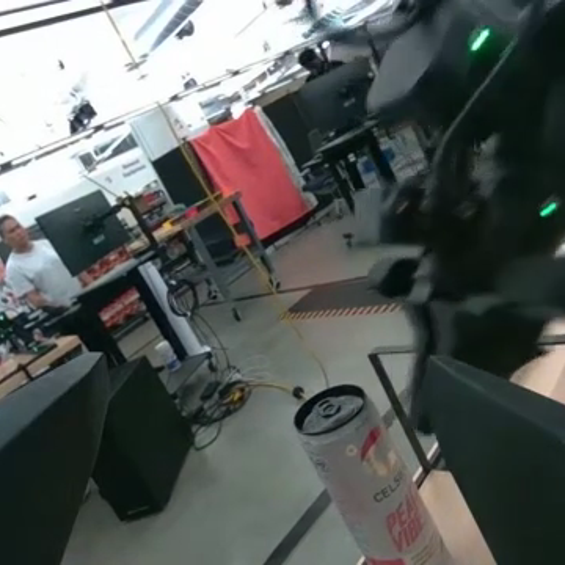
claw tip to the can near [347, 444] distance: 244 millimeters
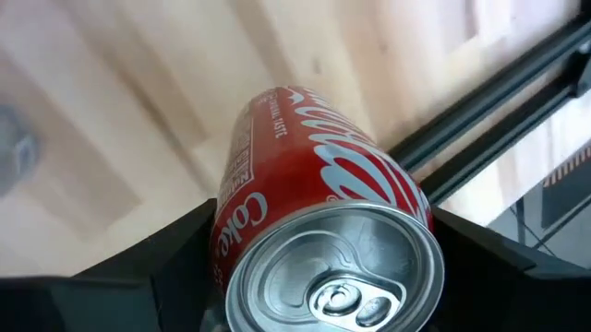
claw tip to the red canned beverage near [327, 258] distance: 36 millimeters
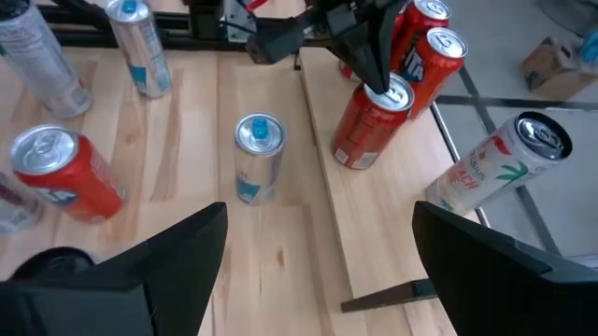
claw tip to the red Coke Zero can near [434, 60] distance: 337 millimeters
